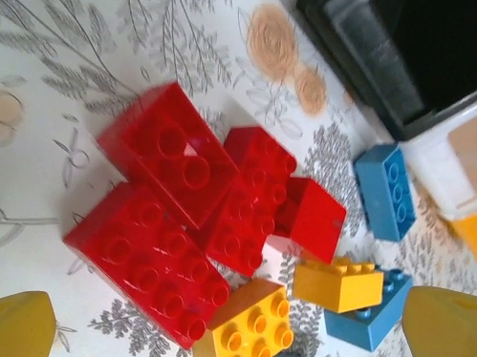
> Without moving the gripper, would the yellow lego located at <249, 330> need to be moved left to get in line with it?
yes
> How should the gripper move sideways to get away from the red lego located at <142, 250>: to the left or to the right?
right
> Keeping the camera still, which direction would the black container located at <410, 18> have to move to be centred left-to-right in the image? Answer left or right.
left
